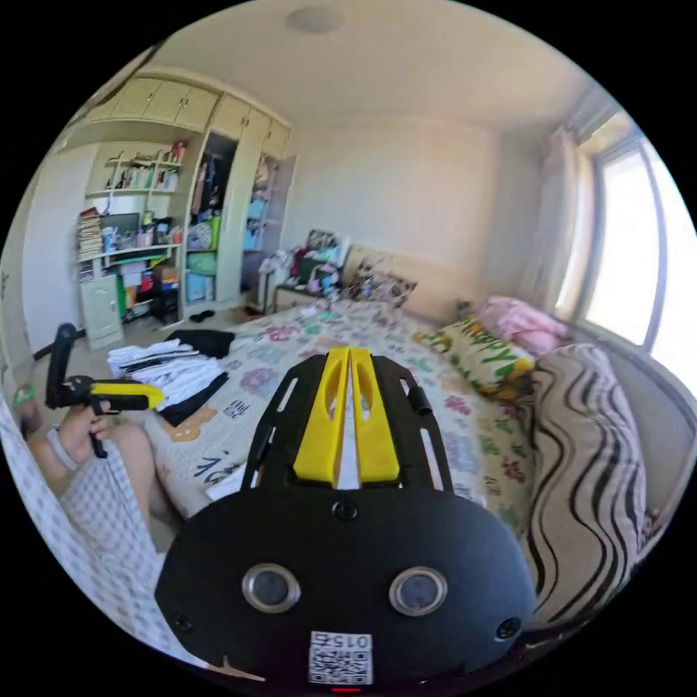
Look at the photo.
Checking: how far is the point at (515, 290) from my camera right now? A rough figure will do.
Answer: 143 cm
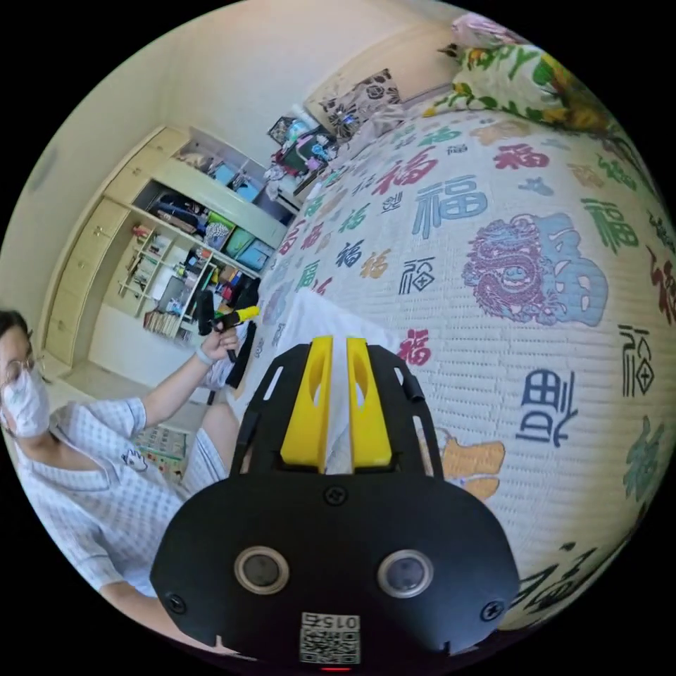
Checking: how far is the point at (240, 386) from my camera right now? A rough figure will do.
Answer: 57 cm
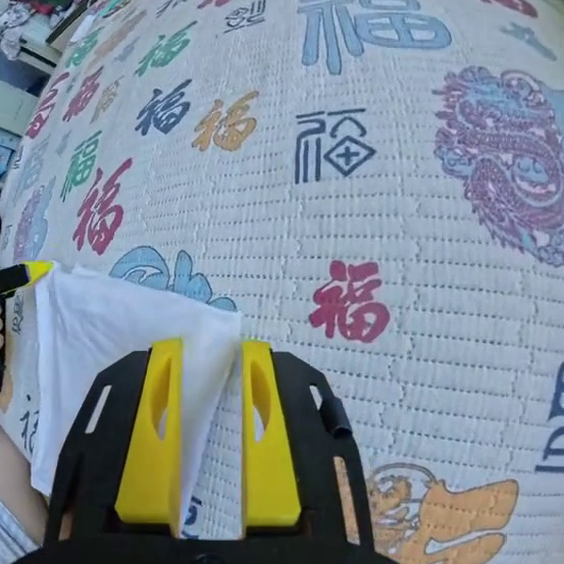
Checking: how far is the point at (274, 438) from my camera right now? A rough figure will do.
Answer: 7 cm
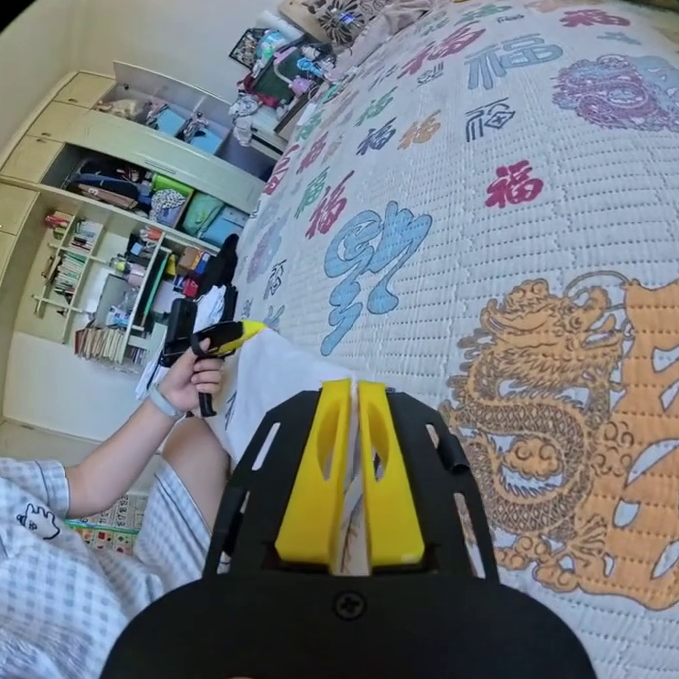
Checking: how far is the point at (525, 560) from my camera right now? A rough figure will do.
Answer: 8 cm
